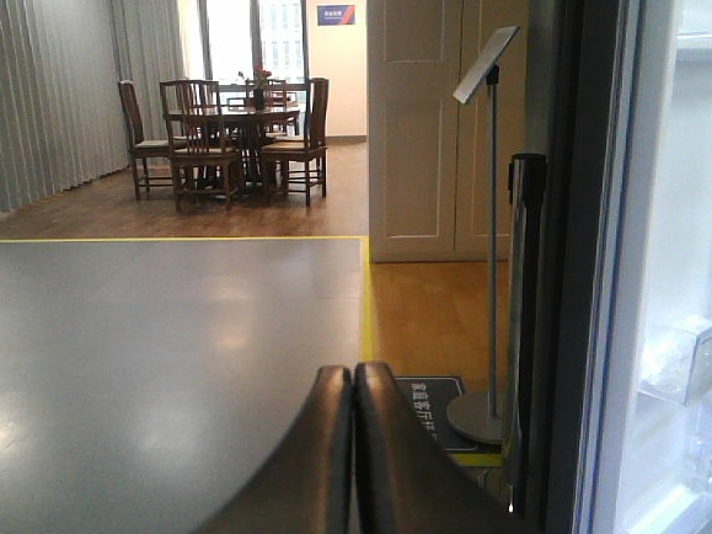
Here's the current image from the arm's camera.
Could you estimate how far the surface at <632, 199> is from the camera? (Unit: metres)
The z-distance from the camera to the surface at <632, 199> is 0.633 metres.

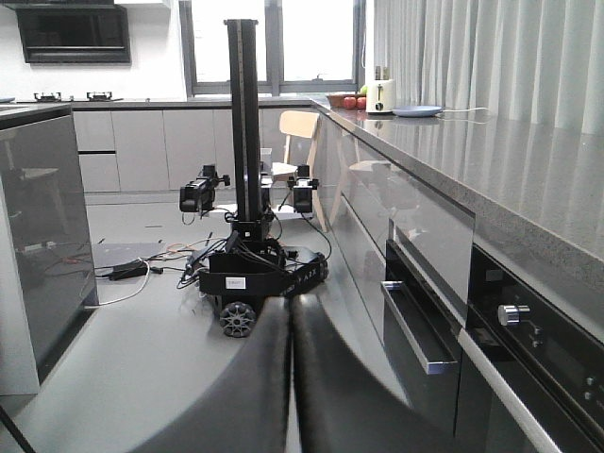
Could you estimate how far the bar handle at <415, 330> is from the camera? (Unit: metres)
The z-distance from the camera to the bar handle at <415, 330> is 1.211 metres.

